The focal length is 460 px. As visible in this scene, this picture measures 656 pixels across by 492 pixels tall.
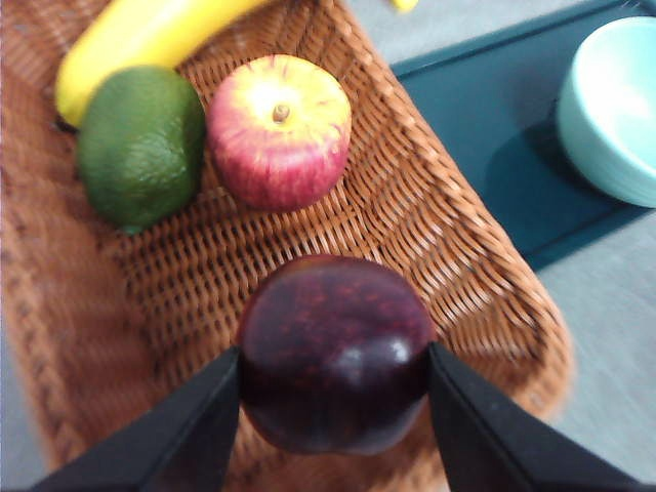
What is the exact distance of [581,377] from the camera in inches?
10.05

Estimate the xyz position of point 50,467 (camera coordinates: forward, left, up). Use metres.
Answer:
(0.157, 0.096, -0.075)

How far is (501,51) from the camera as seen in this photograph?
33.9 cm

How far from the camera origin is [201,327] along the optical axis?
23.1 centimetres

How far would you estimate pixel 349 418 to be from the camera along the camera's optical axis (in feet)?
0.356

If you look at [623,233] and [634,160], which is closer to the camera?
[634,160]

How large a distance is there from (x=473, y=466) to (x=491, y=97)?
0.935 ft

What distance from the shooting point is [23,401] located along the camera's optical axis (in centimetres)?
21.8

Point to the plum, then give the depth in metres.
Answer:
(335, 352), 0.107 metres

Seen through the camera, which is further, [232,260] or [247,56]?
[247,56]

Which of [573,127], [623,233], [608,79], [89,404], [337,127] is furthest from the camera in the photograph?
[608,79]

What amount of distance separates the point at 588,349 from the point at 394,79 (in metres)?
0.183

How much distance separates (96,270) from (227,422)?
0.473 feet

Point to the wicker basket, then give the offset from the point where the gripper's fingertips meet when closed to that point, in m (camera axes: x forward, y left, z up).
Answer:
(431,219), offset (0.107, -0.046, 0.043)

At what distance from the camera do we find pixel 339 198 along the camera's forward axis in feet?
0.884

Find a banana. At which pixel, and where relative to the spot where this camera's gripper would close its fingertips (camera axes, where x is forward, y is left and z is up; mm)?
(145, 35), offset (110, 96, 135)

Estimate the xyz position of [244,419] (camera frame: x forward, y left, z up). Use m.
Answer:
(0.216, 0.042, -0.080)

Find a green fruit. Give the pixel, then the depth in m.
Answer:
[139, 144], 0.209 m

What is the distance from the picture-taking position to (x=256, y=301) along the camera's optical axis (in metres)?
0.122

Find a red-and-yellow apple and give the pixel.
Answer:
(279, 129)

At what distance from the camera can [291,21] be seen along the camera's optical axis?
0.269 metres

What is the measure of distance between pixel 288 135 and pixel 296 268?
9.8 centimetres
